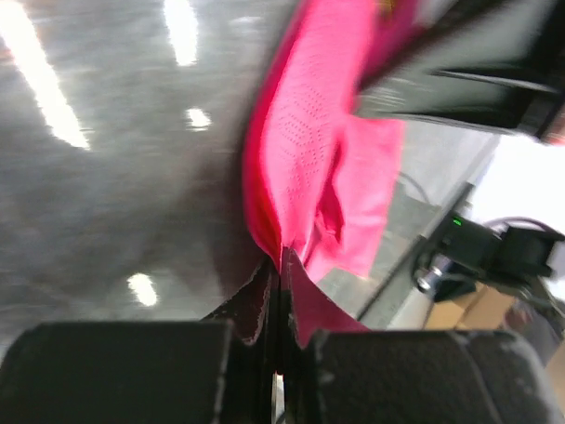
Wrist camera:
Relative to the camera, point <517, 271> sits at a depth of 435 mm.
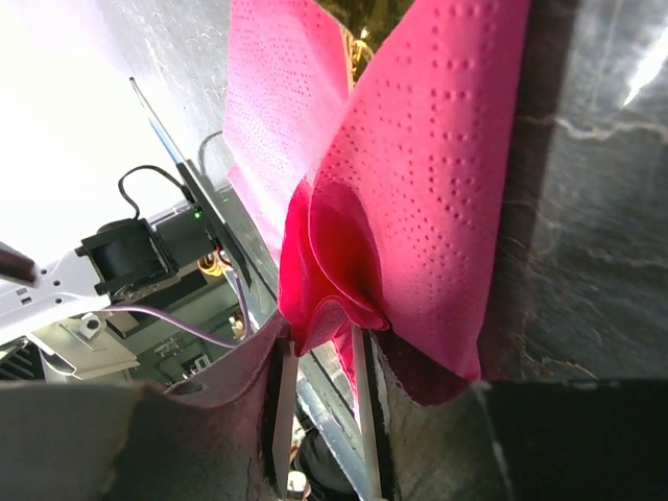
Relative to the camera, point <528, 45> sits at a depth of 46 mm.
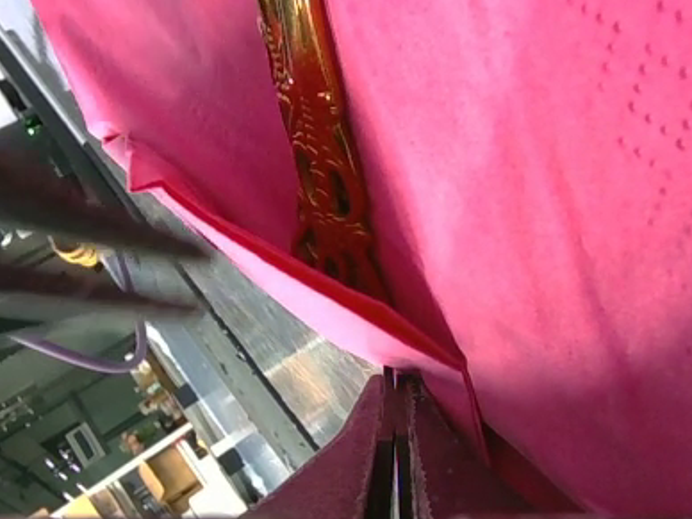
Relative to the camera, point <175, 209> sits at a depth of 171 mm.
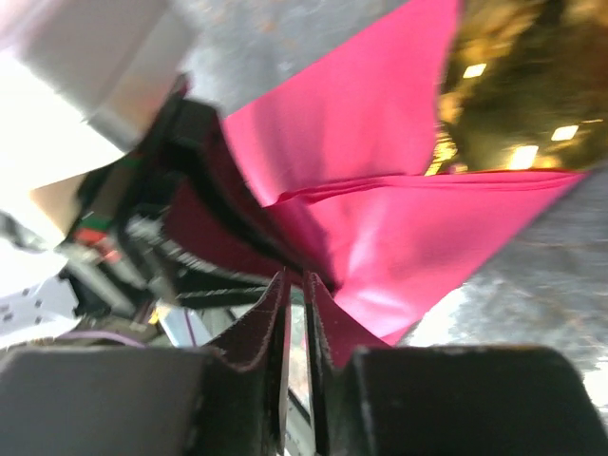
Relative to the camera, point <396, 177> sits at a depth of 137 mm.
